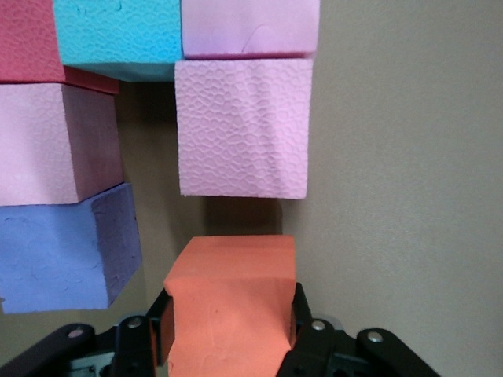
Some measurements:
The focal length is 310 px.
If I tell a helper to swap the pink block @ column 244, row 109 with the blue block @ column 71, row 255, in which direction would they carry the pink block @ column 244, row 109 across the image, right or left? left
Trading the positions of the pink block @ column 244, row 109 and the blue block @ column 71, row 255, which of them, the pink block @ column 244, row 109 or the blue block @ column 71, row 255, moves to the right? the blue block
